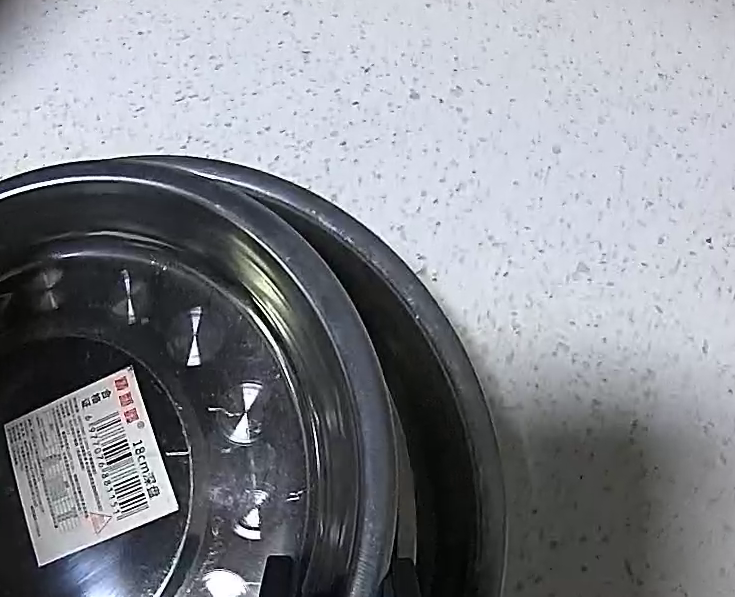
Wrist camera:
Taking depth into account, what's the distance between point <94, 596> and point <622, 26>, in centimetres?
Around 33.7 cm, point to point.

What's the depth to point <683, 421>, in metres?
Close to 0.180 m.

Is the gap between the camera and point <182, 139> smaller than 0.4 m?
Yes

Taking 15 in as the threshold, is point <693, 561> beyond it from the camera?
No

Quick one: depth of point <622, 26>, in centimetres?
Close to 28.2 cm.

